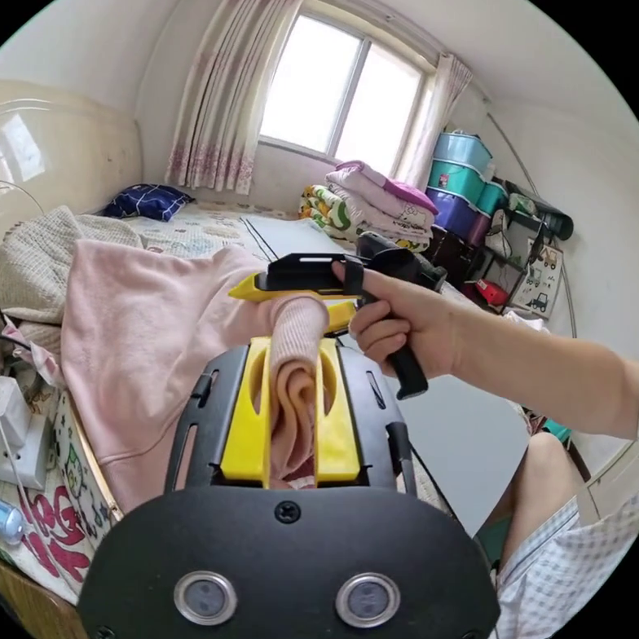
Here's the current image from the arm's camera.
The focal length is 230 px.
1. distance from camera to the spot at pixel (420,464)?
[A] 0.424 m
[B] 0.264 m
[A] 0.424 m
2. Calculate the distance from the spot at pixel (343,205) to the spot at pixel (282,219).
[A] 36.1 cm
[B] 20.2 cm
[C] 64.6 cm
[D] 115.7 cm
[C] 64.6 cm
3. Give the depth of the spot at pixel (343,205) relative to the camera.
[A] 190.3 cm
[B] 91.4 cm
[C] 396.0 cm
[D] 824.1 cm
[A] 190.3 cm
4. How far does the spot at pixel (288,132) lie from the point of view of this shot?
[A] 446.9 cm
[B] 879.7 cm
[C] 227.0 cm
[C] 227.0 cm
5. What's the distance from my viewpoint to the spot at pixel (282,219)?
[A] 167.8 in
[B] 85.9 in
[B] 85.9 in
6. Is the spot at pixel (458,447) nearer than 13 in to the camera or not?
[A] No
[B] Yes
[A] No
